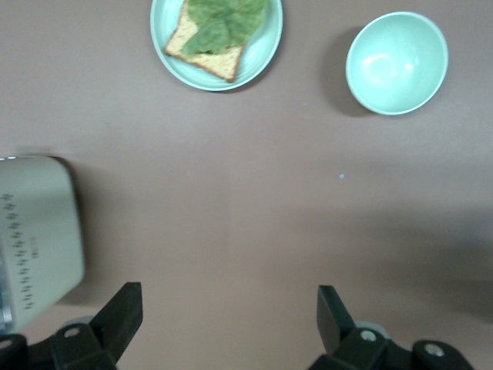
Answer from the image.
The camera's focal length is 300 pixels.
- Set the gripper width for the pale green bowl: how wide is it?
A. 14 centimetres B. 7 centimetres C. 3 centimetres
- A
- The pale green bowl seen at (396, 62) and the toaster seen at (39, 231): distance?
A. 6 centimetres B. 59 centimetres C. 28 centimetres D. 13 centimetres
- B
